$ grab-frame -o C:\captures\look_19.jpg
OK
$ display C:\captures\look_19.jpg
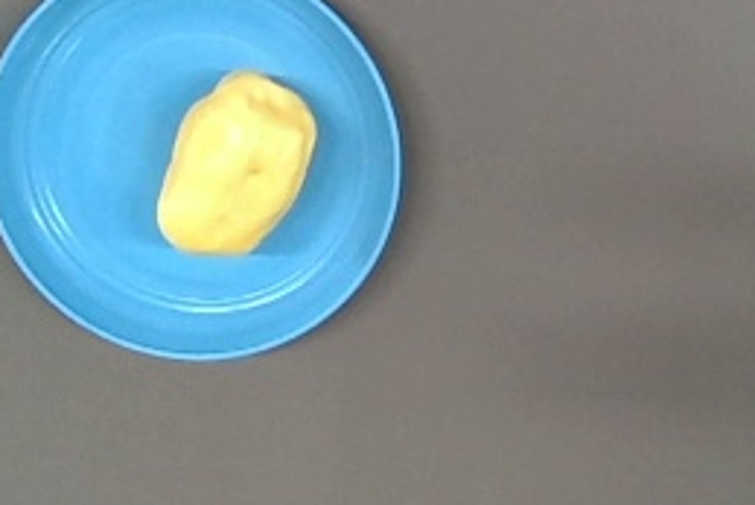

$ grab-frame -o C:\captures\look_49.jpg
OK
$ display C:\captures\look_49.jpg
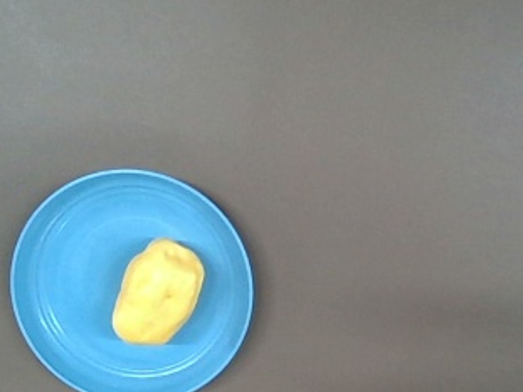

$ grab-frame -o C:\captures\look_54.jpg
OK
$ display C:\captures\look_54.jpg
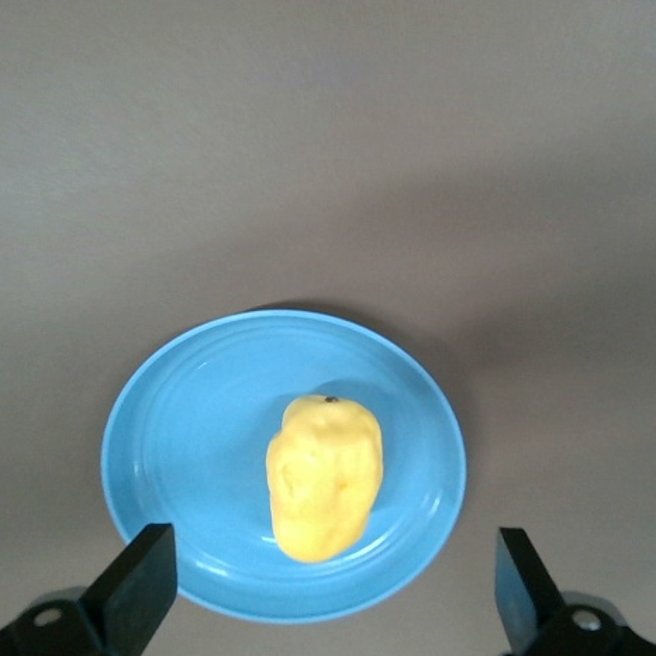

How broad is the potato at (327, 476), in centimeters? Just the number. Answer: 5.7
